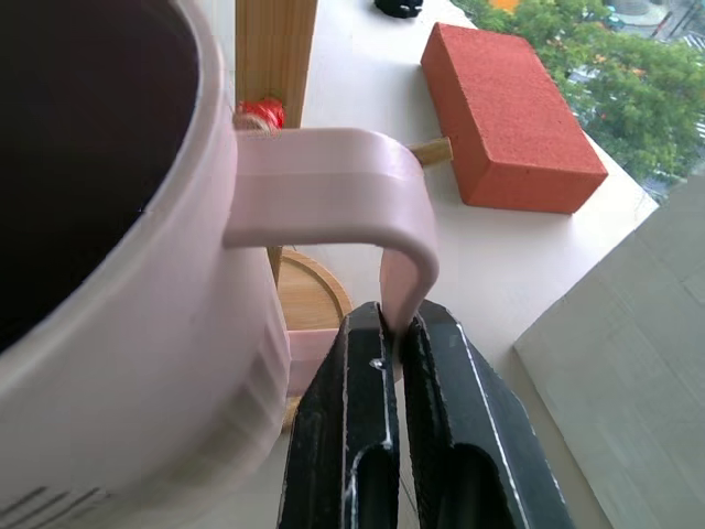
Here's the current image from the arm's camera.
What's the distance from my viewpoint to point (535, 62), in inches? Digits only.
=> 17.4
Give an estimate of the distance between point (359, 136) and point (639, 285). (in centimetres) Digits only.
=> 19.1
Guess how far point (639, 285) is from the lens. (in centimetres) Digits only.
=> 19.9
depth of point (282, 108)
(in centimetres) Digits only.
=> 12.2
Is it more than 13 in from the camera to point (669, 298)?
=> no
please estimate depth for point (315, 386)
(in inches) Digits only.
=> 2.8
